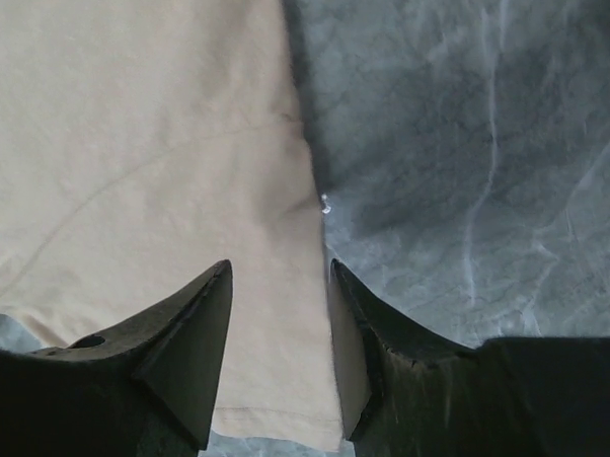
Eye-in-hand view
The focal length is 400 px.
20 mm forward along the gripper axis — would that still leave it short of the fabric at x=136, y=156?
Yes.
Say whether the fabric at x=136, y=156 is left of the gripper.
Yes.
